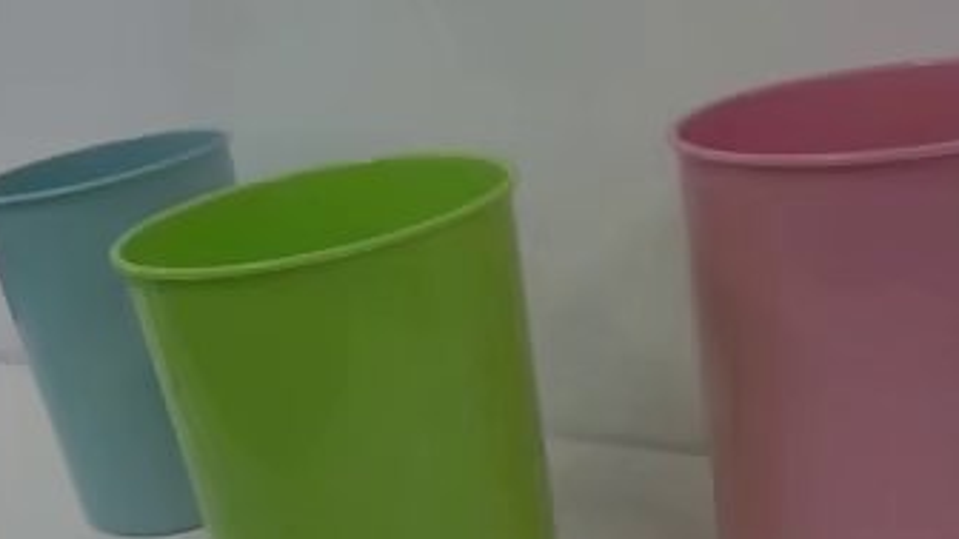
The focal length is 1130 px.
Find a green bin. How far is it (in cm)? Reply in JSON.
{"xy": [369, 452], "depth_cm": 40.4}
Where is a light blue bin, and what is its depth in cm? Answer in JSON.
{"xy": [104, 329], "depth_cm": 62.5}
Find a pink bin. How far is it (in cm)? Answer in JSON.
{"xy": [903, 363], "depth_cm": 37.1}
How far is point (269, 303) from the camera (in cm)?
38.0
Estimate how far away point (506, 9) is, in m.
0.568
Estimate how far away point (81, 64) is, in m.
0.780
